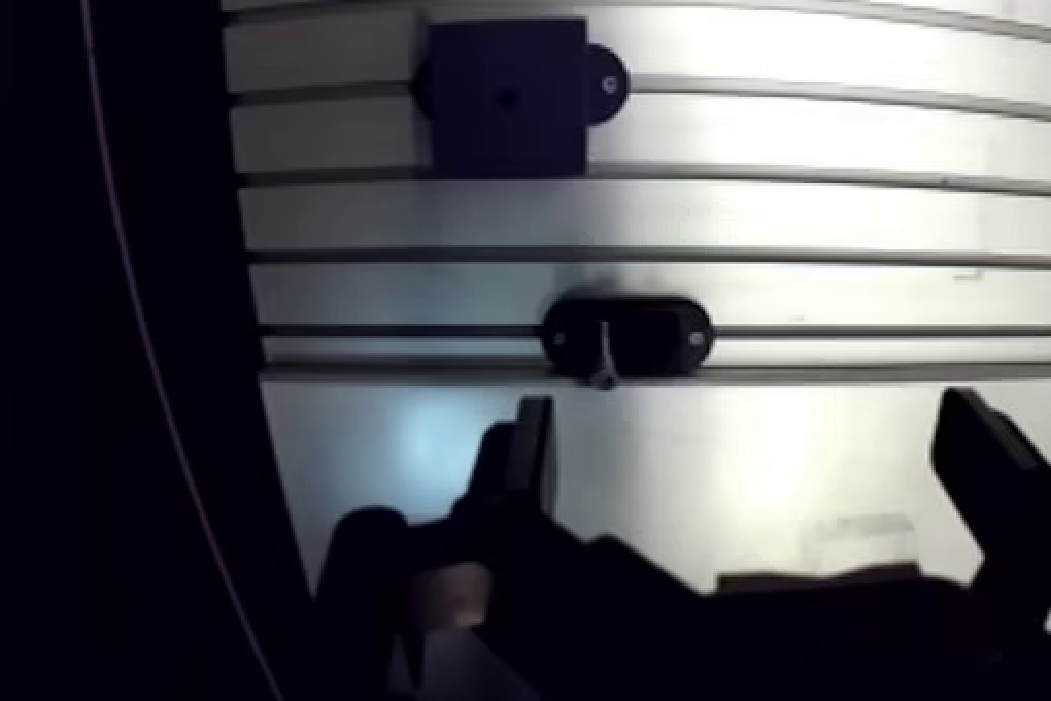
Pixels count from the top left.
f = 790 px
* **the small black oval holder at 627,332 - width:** 5.0cm
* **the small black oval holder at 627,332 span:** 10.4cm
